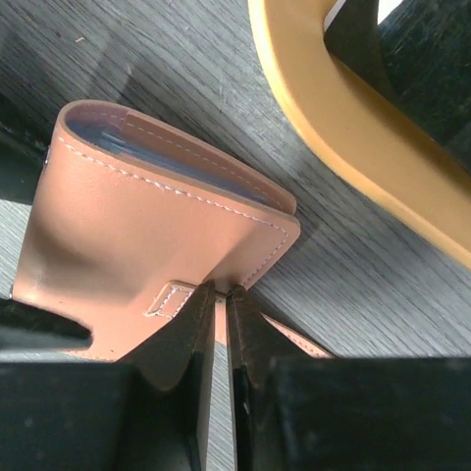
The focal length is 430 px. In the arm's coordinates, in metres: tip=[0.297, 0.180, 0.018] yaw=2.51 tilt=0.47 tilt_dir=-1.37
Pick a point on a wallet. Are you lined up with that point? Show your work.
Wallet: at (158, 218)
Where the gripper would land: (229, 274)
Gap right in the image ~ -0.012 m
Gap up in the image ~ 0.036 m
Image right, in the arm's axes = (cos(yaw), sin(yaw)) = (cos(2.51), sin(2.51)) = (-0.807, 0.590)
Image up, in the arm's axes = (-sin(yaw), cos(yaw)) = (-0.590, -0.807)
Move = gap right * image right + gap up * image up = -0.012 * (-0.807, 0.590) + 0.036 * (-0.590, -0.807) = (-0.012, -0.036) m
Target = tip + move = (0.297, 0.180) + (-0.012, -0.036) = (0.285, 0.144) m
Length of the move = sqrt((-0.012)**2 + (-0.036)**2) = 0.038 m
Lined up (within 0.02 m)? 0.038 >= 0.02, so no
